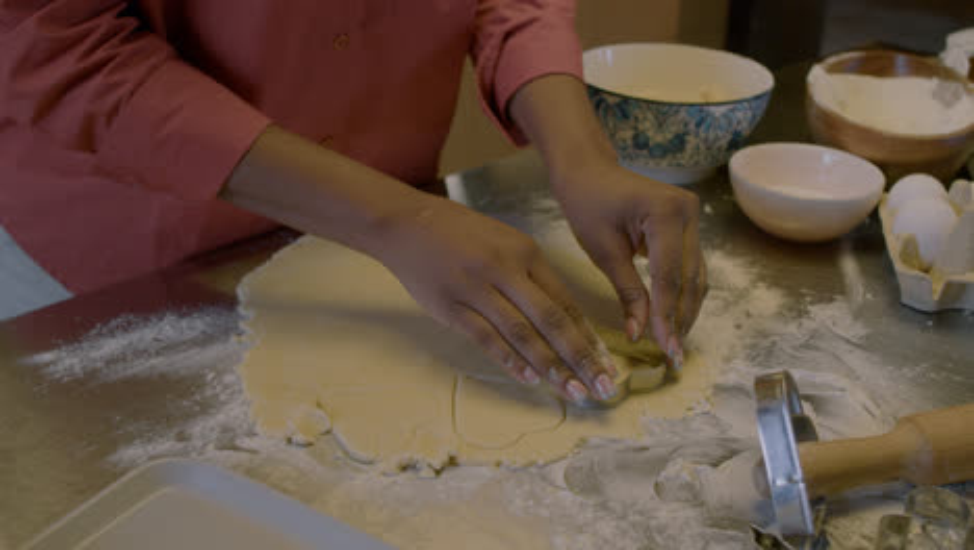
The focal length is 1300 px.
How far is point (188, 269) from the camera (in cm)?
99.9
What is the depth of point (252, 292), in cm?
96.1
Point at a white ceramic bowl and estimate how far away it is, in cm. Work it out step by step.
Pixel: (675, 105)
Edge pixels: (590, 94), (762, 115)
Size in the image = sqrt((762 - 590)**2 + (115 - 94)**2) = 173 px
Real size ~ 14.6 cm
Distance = focal length * real size / size in the image = 1300 * 14.6 / 173 = 109.7 cm
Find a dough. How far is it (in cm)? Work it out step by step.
Pixel: (415, 367)
Edge pixels: (248, 338), (681, 413)
Size in the image = sqrt((681 - 248)**2 + (413 - 338)**2) = 439 px
Real size ~ 29.8 cm
Distance = focal length * real size / size in the image = 1300 * 29.8 / 439 = 88.2 cm
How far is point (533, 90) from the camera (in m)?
1.04
